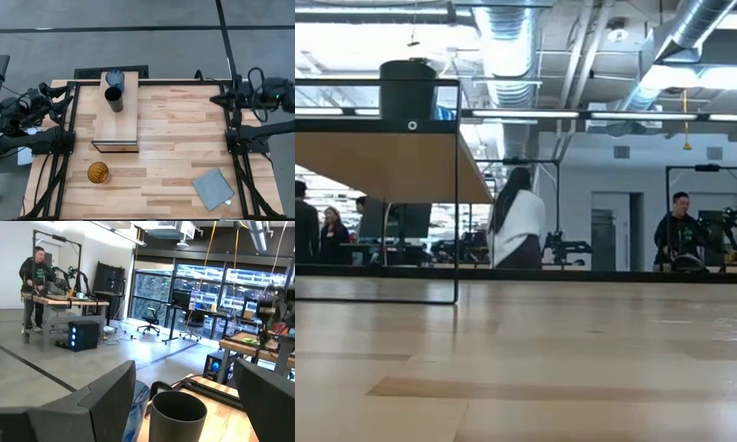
- true distance pixel (x=11, y=294) to the blue cup at (x=140, y=405): 5.5 m
- the blue cup at (x=140, y=405) depth (from camera): 0.3 m
- measured depth of pixel (x=122, y=339): 4.4 m
- which farther pixel (x=30, y=352) or the black cup at (x=177, y=414): Pixel (x=30, y=352)
- pixel (x=64, y=330) distance from viewpoint: 3.5 m
- lens-to-pixel (x=80, y=354) distance: 3.3 m
- pixel (x=253, y=341) depth (from camera): 2.1 m
